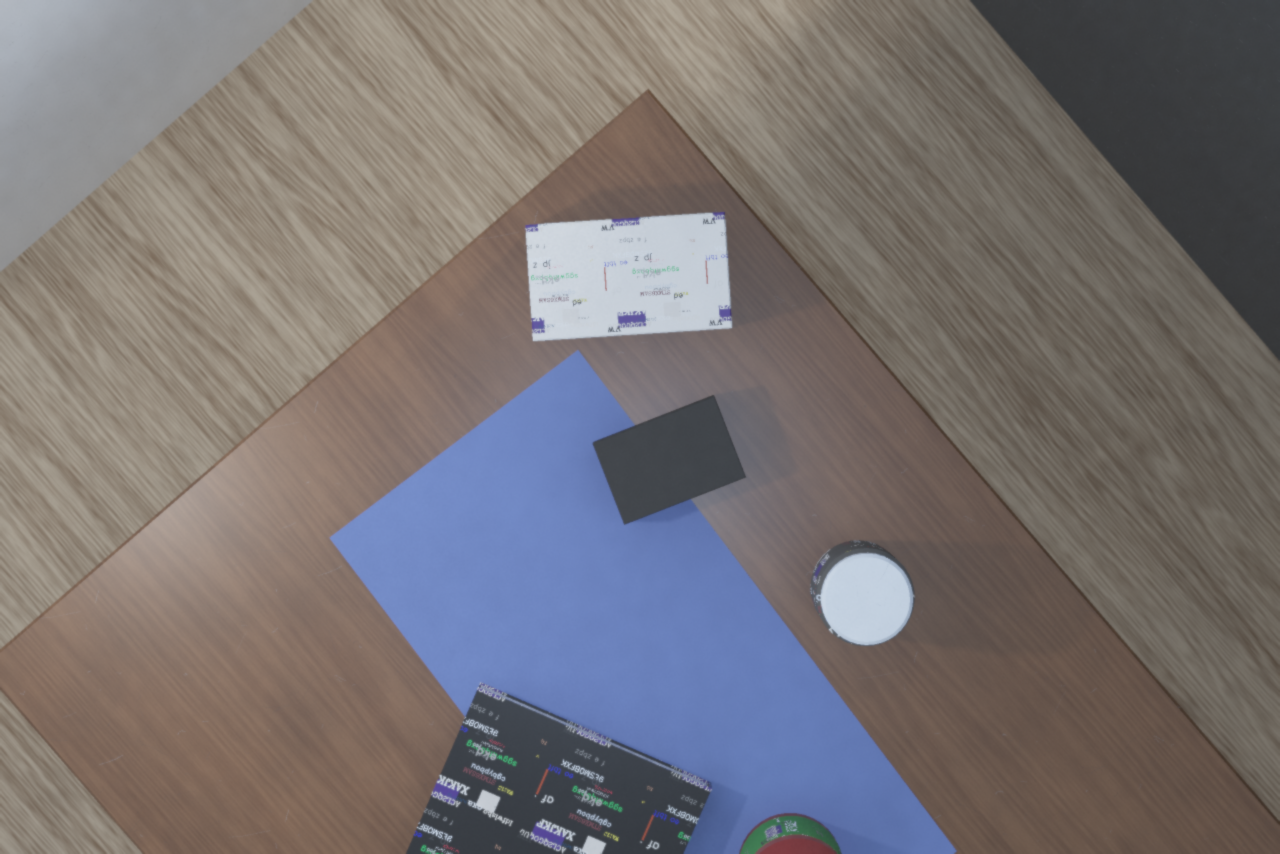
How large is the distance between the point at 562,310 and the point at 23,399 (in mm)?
1023

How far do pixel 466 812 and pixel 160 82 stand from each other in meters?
0.852

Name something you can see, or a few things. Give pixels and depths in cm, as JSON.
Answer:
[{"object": "jar", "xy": [862, 593], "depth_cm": 217.0}]

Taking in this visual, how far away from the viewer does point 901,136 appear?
3.092m

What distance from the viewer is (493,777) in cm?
225.2

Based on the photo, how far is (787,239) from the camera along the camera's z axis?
3.094 m

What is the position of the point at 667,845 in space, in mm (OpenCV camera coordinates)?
(17, 266, 2253)

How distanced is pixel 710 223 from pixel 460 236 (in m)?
0.916

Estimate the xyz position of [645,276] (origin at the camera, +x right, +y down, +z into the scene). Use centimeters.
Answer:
(0.3, -9.3, 220.3)

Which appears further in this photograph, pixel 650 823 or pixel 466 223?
pixel 466 223

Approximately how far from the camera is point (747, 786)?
2284 mm

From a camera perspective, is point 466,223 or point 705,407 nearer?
point 705,407

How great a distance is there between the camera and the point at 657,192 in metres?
2.275

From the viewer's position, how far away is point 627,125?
2274 millimetres

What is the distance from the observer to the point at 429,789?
2.286 m

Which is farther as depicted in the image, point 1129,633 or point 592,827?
point 1129,633

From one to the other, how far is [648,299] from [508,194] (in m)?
0.907

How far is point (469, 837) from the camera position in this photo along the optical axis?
7.393ft
